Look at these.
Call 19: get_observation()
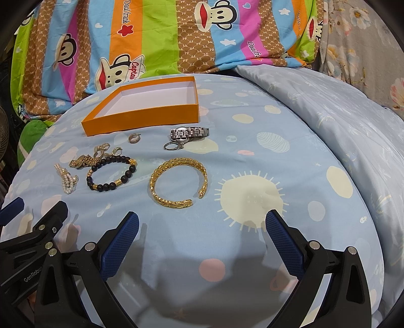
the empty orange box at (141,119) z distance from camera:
21.6 centimeters
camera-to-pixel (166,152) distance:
18.4 centimeters
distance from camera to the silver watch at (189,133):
19.6 centimeters
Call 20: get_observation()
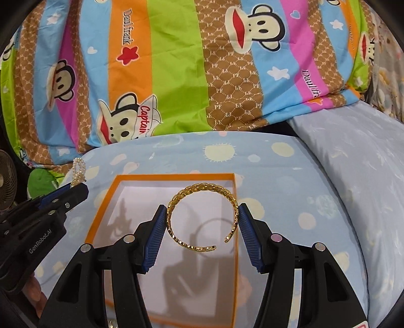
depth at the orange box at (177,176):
24.2 centimeters
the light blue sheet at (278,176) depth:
24.6 centimeters
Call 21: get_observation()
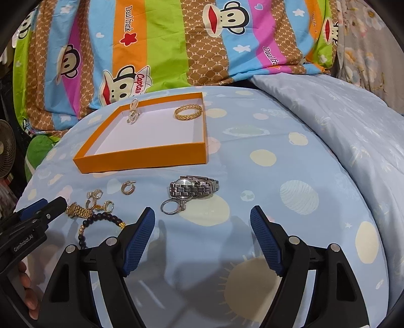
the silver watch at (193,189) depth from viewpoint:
15.3 centimeters
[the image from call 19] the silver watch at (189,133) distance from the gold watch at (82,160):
15.8 centimeters
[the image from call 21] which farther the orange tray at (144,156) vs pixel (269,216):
the orange tray at (144,156)
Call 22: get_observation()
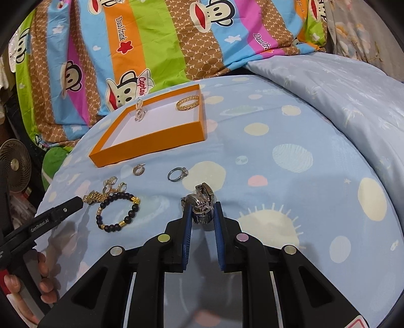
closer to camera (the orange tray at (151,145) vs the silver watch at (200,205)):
the silver watch
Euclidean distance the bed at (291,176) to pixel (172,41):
60.6 centimeters
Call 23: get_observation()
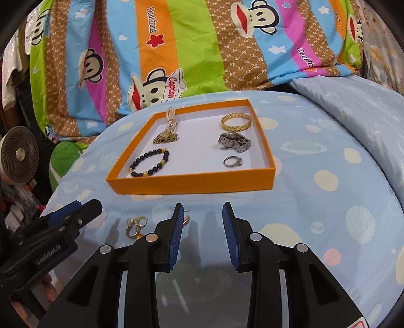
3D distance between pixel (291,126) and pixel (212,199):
19.5 centimeters
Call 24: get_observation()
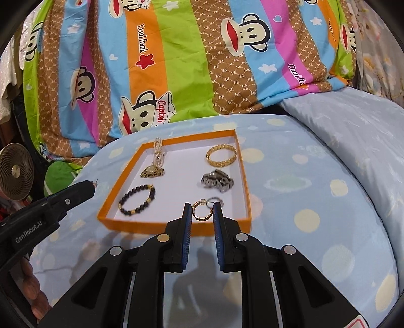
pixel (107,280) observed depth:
4.3 centimeters
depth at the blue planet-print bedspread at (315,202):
16.4 centimeters
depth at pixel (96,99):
51.8 centimeters
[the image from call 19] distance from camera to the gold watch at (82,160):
17.1 centimeters
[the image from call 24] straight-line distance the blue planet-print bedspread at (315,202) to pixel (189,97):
44.8 centimeters
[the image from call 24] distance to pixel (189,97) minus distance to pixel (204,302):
35.5 centimeters
